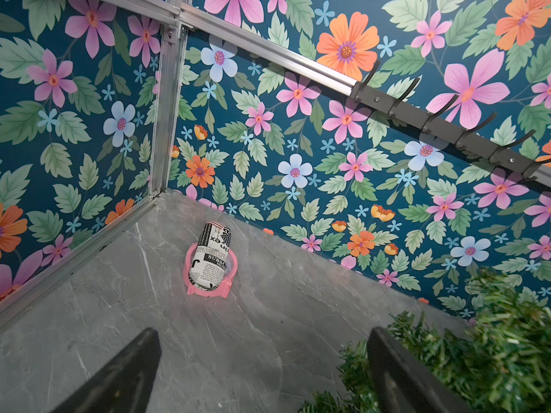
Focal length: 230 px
### depth check: point x=403, y=185 vs point x=118, y=320, which is farther
Point x=403, y=185

### depth check: point x=253, y=262 vs point x=158, y=192, which is farther
Point x=158, y=192

### depth check: point x=301, y=167 vs point x=145, y=350, which is farther
Point x=301, y=167

### Compute the depth of point x=347, y=96 in camera coordinates. Roughly is fine.
52 centimetres

### If I drew a straight line from point x=145, y=350 to point x=347, y=96, how long would it be? Roughly is fine.
55 centimetres

